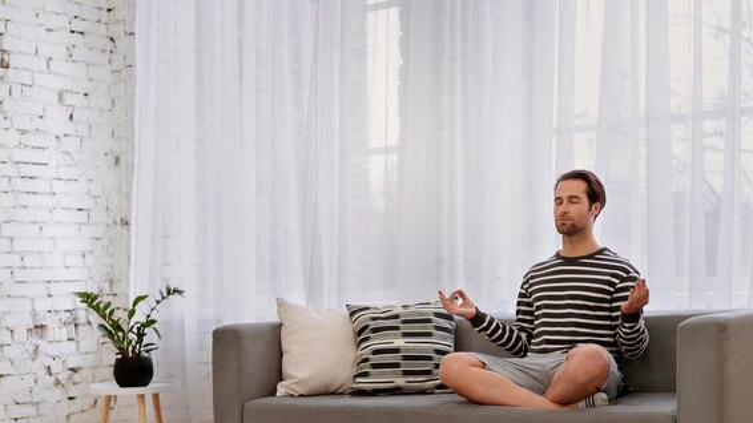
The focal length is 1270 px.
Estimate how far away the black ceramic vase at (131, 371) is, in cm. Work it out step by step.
Edge pixels: (113, 371), (153, 371)
Actual size ≈ 16.2 cm
Apparent size = 153 - 113 = 40 px
Depth = focal length * actual size / apparent size = 1270 * 16.2 / 40 = 514.4 cm
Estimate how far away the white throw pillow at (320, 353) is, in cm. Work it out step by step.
Edge pixels: (282, 298), (282, 396)
Actual size ≈ 35.9 cm
Apparent size = 396 - 298 = 98 px
Depth = focal length * actual size / apparent size = 1270 * 35.9 / 98 = 465.2 cm
